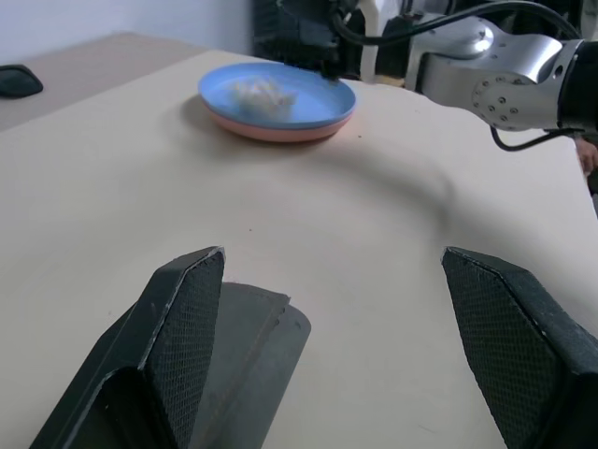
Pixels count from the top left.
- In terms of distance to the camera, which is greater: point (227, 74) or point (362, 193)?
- point (227, 74)
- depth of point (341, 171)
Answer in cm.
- roughly 37.8 cm
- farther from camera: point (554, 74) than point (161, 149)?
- no
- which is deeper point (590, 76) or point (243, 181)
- point (243, 181)
